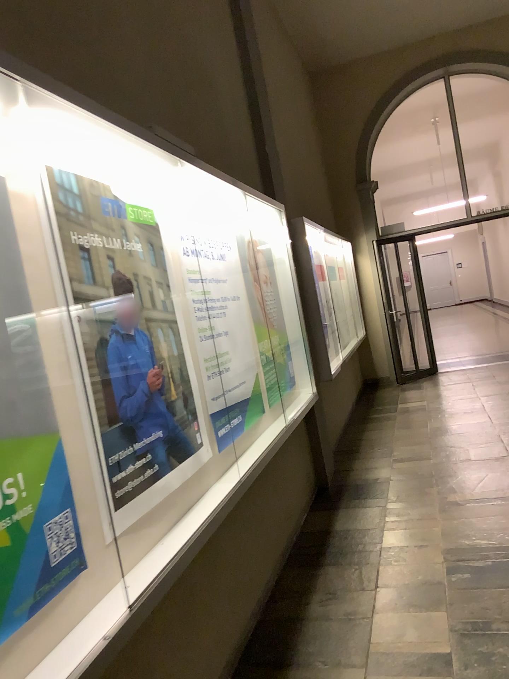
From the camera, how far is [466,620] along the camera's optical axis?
7.96 ft

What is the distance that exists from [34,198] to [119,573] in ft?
3.58

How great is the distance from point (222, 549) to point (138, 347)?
1.07 meters

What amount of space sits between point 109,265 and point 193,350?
2.22 feet

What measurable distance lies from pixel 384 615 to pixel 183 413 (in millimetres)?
1334

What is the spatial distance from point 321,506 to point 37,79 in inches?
133

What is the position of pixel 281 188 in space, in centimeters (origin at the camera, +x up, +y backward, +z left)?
(118, -462, -23)

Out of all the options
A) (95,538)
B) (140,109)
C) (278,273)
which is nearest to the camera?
(95,538)

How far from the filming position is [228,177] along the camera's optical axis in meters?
3.17

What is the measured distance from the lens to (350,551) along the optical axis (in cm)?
326

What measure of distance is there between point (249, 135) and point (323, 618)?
10.6 ft

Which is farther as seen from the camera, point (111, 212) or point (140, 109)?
point (140, 109)

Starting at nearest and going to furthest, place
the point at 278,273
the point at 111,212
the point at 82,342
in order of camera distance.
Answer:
the point at 82,342 → the point at 111,212 → the point at 278,273

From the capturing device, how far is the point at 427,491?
3.94 m

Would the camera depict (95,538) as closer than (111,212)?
Yes

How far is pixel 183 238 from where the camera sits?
255 cm

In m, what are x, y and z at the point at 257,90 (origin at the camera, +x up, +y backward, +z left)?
(1.88, -4.38, -0.03)

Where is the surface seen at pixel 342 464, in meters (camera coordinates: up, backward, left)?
(-1.14, -4.85, -0.76)

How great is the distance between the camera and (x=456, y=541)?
313 cm

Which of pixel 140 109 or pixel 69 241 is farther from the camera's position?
pixel 140 109

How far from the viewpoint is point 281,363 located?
12.6 ft

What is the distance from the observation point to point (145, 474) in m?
1.88

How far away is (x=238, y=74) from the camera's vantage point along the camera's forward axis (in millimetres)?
4188
